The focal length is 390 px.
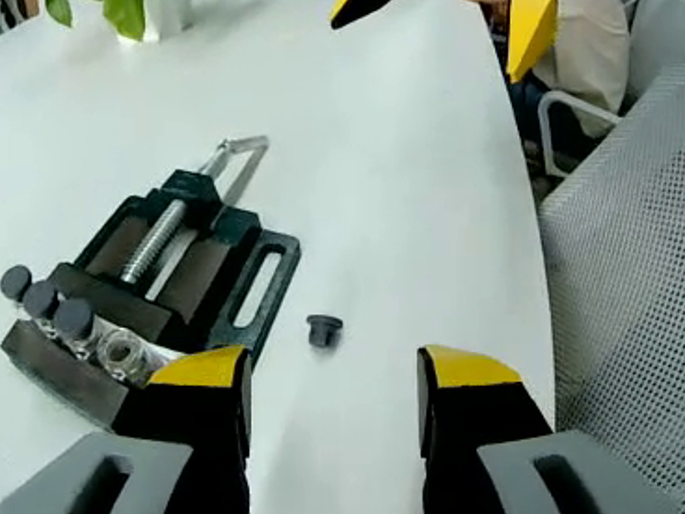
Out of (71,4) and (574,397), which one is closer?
(574,397)

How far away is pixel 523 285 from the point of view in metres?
0.232

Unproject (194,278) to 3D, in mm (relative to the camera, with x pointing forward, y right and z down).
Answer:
(197, -77, 13)

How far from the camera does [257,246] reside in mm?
235

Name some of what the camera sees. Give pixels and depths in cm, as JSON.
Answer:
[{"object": "stopper", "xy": [322, 328], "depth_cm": 19.7}]

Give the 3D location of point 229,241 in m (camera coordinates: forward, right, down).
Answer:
(0.217, -0.063, -0.008)

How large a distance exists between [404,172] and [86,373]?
256mm

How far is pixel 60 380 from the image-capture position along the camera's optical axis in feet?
0.436

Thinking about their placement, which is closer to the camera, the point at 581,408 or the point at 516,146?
the point at 581,408

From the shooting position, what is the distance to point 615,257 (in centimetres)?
20.9

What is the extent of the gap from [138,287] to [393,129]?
254 mm

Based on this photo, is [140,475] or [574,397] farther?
[574,397]

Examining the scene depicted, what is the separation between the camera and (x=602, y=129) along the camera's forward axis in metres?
0.854

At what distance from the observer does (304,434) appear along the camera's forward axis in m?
0.174

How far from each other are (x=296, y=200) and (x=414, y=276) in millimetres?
100

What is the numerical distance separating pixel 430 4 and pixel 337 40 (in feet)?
1.049

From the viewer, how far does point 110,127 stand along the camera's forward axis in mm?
330

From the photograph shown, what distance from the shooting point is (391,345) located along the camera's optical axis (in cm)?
20.7
